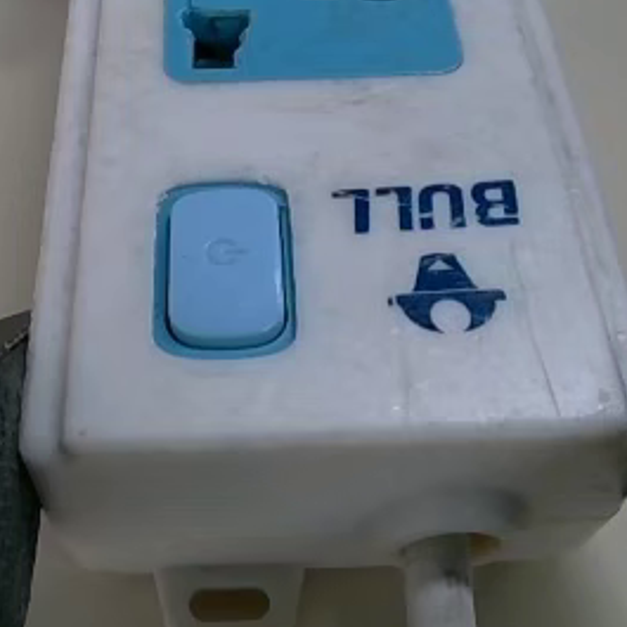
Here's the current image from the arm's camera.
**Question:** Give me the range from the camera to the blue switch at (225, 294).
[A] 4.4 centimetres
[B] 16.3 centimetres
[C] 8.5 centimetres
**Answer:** C

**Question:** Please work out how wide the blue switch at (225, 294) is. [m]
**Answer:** 0.012 metres

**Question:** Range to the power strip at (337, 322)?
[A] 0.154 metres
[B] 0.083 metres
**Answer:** B

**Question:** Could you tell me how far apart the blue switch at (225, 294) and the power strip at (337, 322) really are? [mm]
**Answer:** 10 millimetres

